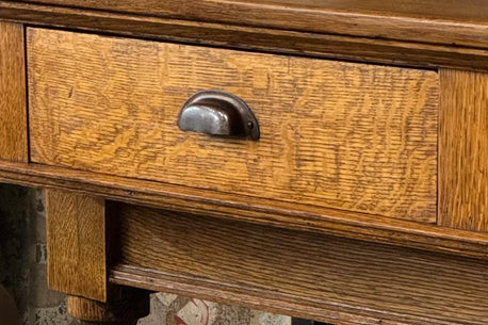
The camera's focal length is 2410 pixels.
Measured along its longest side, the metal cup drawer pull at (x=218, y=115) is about 0.2 feet.
